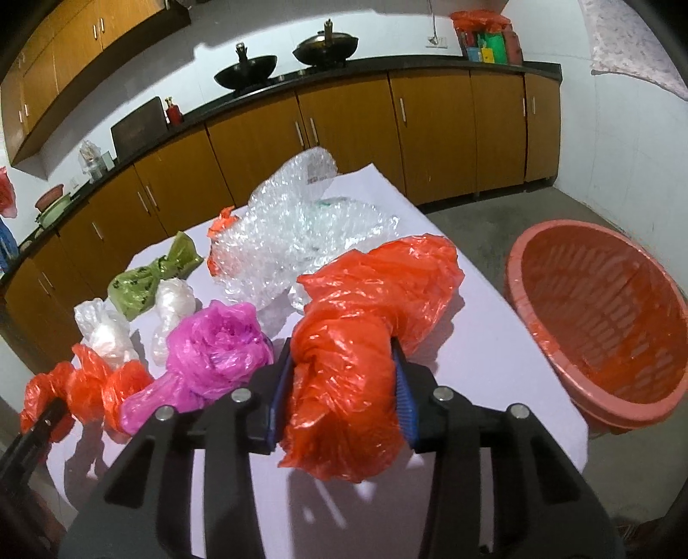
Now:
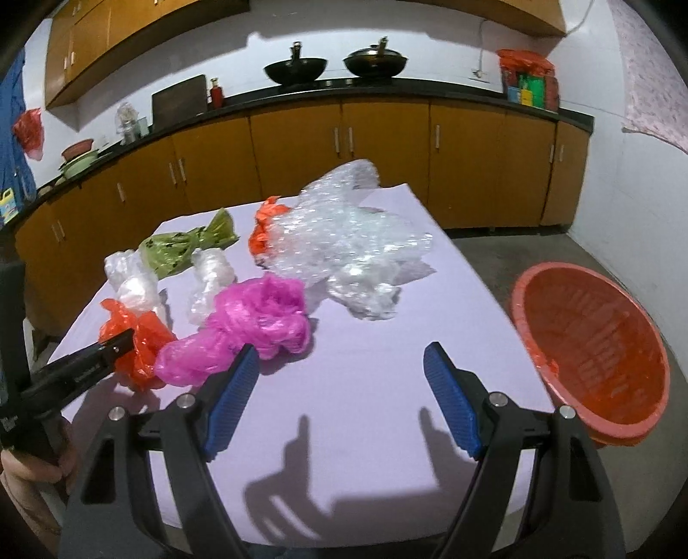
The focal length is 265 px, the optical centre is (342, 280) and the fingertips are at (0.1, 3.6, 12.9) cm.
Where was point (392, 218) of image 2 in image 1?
[352, 206]
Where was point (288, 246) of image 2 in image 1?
[234, 265]
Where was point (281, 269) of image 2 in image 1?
[229, 293]
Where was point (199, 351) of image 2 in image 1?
[158, 401]
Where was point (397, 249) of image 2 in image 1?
[359, 242]
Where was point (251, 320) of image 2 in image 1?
[201, 361]
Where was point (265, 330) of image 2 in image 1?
[219, 368]
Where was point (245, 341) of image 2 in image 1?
[199, 385]
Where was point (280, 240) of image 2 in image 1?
[224, 260]
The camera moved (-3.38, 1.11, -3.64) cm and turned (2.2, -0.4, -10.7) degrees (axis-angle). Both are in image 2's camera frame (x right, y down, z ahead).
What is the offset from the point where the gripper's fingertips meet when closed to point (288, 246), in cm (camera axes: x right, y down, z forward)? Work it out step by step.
Same point in image 1: (234, 265)
Lens distortion: too large to triangulate
Depth by eye ≈ 25.1 cm
Right of the camera = (x - centre x) × depth / focal length = (288 - 342) × 25.1 / 265 = -5.1 cm
Down from the camera = (y - centre y) × depth / focal length = (246 - 280) × 25.1 / 265 = -3.2 cm
From the fingertips = (right, down, depth) - fingertips = (-5.1, -3.2, 25.1) - (0.1, 3.6, 12.9) = (-5.2, -6.8, 12.2) cm
Would closing now pinch that exact spot? no
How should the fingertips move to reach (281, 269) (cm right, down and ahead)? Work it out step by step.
Same point in image 1: (229, 293)
Lens distortion: too large to triangulate
Depth by eye ≈ 24.1 cm
Right of the camera ≈ -5.7 cm
Down from the camera ≈ -1.0 cm
From the fingertips = (right, down, depth) - fingertips = (-5.7, -1.0, 24.1) - (0.1, 3.6, 12.9) = (-5.8, -4.6, 11.2) cm
Would closing now pinch that exact spot? no
